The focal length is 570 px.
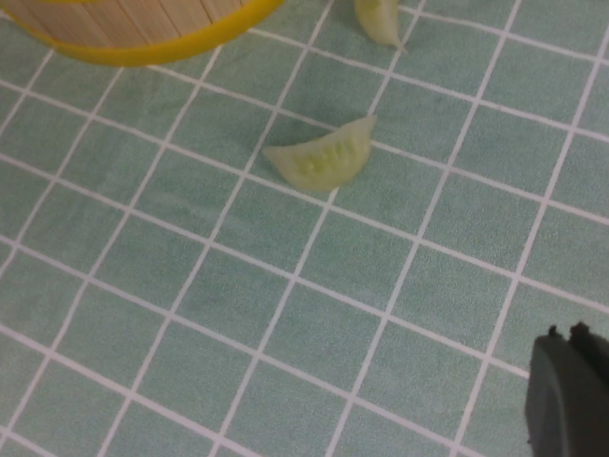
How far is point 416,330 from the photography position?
0.262m

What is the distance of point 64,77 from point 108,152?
60mm

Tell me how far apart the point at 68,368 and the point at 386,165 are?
0.609 feet

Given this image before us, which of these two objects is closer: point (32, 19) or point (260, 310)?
point (260, 310)

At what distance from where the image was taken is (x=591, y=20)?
29.6cm

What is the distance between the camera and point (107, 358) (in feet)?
0.938

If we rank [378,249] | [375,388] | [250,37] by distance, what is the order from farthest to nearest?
1. [250,37]
2. [378,249]
3. [375,388]

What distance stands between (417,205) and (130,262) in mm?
148

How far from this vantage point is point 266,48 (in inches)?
12.90

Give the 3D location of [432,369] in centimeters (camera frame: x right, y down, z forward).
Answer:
(5.8, 6.3, 25.5)

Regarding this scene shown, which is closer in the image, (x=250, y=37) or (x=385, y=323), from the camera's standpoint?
(x=385, y=323)

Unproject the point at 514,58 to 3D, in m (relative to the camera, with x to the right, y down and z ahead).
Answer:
(0.110, -0.089, 0.297)

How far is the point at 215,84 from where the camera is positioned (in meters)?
0.327

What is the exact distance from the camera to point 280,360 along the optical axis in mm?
269

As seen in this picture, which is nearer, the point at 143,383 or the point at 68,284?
the point at 143,383

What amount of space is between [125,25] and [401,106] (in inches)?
5.83

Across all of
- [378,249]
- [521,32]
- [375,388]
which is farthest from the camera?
[521,32]

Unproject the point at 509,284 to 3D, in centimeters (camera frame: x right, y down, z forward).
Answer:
(9.5, 2.6, 26.1)

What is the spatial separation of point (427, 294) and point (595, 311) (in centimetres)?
7.4

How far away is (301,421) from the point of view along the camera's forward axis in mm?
258

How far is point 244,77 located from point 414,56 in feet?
0.308

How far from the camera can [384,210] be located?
28.4cm

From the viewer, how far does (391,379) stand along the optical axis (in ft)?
0.843
